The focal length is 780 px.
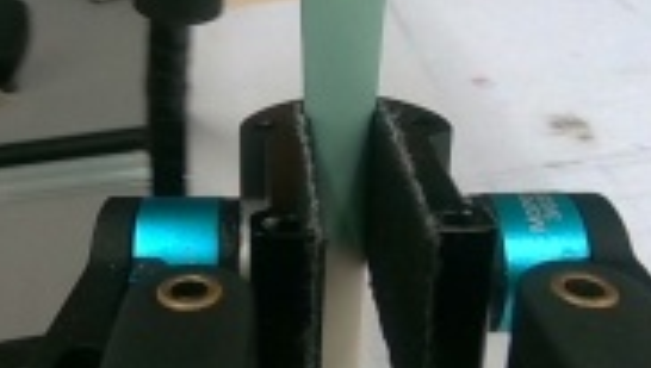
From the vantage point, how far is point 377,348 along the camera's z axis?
26.2 cm

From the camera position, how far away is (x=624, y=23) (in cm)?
42.9

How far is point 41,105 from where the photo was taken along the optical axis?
1.642 metres

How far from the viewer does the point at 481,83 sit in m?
0.387

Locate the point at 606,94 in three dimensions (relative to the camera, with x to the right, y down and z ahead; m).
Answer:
(0.130, -0.042, 0.373)

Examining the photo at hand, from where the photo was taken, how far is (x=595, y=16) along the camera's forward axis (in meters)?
0.438

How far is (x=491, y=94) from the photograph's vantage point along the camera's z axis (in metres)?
0.379

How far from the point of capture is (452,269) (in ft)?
0.246

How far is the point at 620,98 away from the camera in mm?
371

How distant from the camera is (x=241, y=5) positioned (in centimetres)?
47.7
